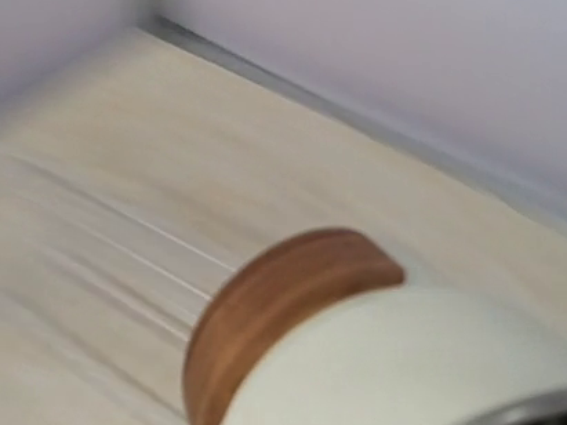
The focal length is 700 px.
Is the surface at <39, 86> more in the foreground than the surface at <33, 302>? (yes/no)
No.
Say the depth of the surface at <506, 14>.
Approx. 56.4 centimetres.
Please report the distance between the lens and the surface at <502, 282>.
Approx. 56.1 centimetres.
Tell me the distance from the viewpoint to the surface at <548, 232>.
Approx. 59.6 centimetres.
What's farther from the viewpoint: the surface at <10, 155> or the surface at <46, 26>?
The surface at <46, 26>.
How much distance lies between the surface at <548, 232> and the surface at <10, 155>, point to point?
Approx. 54.5 centimetres.
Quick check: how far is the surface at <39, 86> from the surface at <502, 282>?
Approx. 62.1 centimetres.
